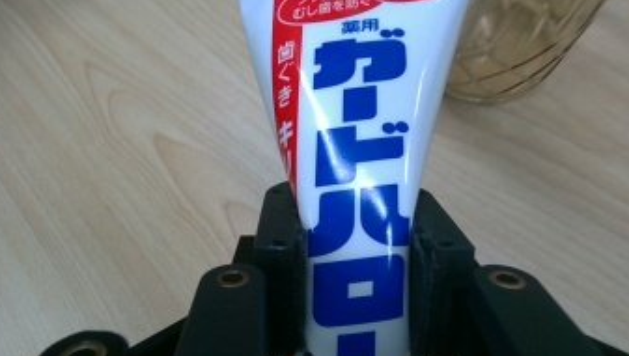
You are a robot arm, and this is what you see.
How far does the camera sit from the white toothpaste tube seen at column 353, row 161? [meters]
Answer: Somewhere near 0.081 m.
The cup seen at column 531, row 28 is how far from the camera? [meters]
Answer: It's about 0.157 m away.
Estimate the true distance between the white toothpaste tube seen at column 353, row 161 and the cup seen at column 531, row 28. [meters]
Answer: About 0.120 m, straight-line.
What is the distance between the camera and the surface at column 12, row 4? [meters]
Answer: 0.260 m from the camera.
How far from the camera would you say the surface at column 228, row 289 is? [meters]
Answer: It's about 0.066 m away.
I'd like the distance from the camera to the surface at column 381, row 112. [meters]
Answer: Roughly 0.079 m from the viewpoint.
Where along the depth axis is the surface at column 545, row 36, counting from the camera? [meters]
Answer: That's 0.160 m.
